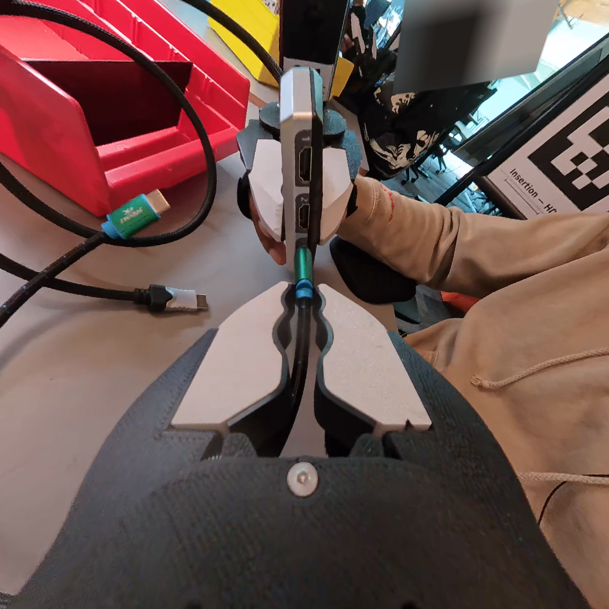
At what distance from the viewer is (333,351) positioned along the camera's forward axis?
0.09 metres

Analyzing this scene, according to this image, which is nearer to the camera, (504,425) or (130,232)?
(130,232)

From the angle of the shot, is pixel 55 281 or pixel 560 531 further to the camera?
pixel 560 531

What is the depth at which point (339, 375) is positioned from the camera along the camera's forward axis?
7.7cm

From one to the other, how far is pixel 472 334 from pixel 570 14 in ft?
23.64

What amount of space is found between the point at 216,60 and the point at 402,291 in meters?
0.38

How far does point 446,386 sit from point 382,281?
1.076ft

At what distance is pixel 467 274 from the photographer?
1.295 feet

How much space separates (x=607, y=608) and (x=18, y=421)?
424 millimetres

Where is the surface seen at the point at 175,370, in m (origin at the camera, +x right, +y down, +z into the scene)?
(-0.039, 0.020, 0.078)

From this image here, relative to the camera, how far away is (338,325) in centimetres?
9.7

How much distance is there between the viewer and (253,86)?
0.52 meters

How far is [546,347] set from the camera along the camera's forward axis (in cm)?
28.4

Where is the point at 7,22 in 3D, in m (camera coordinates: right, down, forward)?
(-0.327, -0.310, 0.281)

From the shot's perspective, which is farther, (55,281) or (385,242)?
(385,242)

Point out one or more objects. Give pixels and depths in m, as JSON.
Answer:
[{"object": "red bin", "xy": [66, 132], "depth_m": 0.165}, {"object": "loose green plug", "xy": [135, 214], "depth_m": 0.158}, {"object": "silver switch", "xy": [290, 148], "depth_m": 0.105}, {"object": "silver plug", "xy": [184, 298], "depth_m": 0.221}]

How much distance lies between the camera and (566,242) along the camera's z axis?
32.3cm

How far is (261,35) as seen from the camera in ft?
1.58
